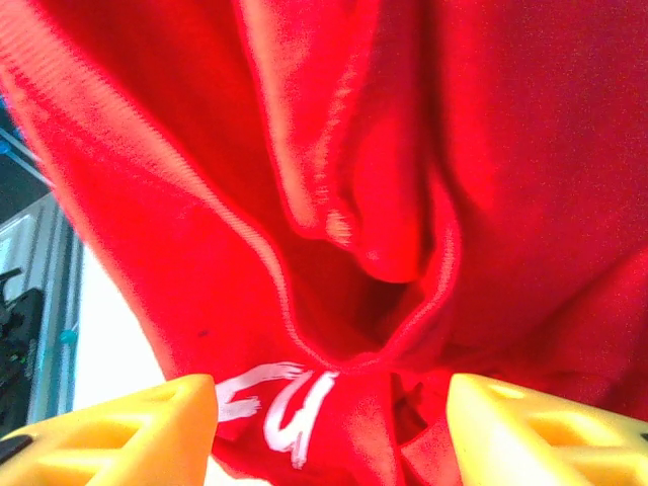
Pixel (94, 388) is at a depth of 33.3 cm.
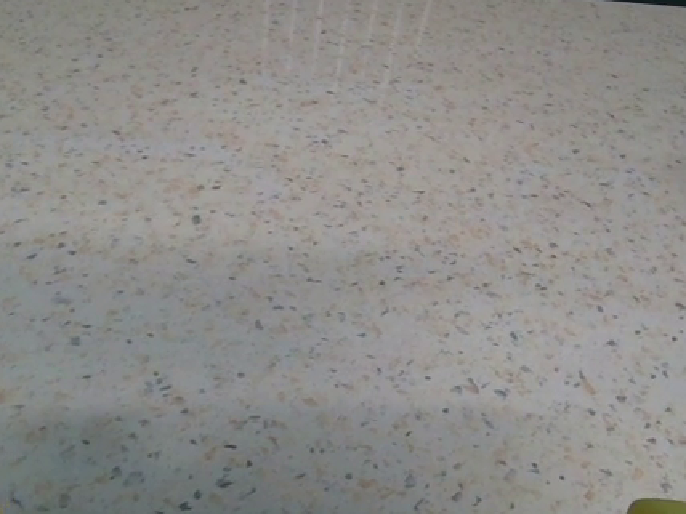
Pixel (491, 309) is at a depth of 23.0 cm.
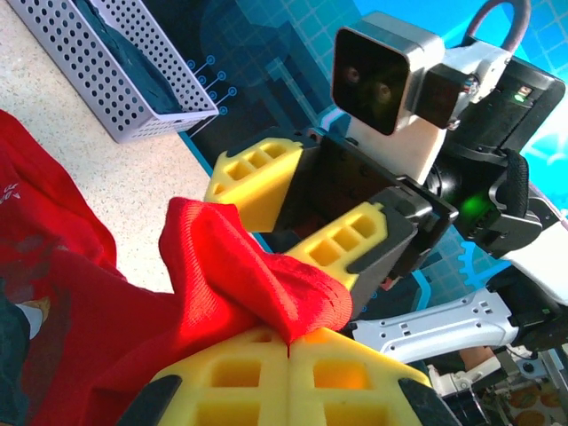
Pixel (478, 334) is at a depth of 41.6 cm.
